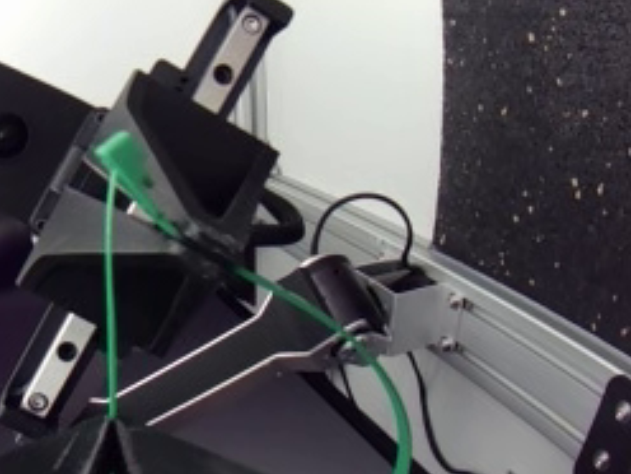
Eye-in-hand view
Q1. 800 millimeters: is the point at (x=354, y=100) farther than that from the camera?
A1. No

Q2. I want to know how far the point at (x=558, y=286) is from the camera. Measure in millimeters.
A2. 414 millimeters

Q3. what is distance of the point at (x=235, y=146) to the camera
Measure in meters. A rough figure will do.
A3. 0.16 meters

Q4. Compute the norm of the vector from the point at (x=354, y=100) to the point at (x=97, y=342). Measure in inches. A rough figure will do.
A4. 20 inches

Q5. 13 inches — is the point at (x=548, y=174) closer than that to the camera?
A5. No

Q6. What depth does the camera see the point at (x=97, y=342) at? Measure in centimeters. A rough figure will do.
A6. 17 centimeters

